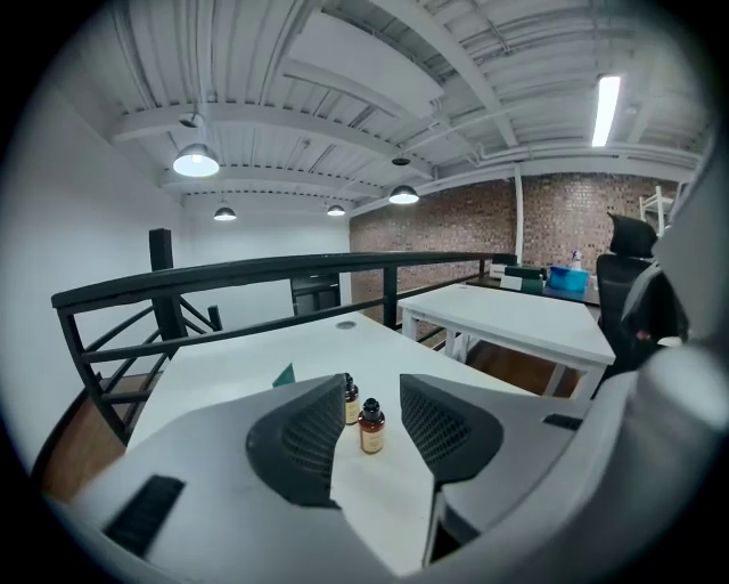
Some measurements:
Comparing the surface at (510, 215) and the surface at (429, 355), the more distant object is the surface at (510, 215).
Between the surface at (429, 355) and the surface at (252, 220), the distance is 19 feet.
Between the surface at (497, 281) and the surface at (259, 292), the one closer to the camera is the surface at (497, 281).
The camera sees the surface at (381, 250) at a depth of 18 feet.
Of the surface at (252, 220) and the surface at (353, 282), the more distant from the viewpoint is the surface at (353, 282).
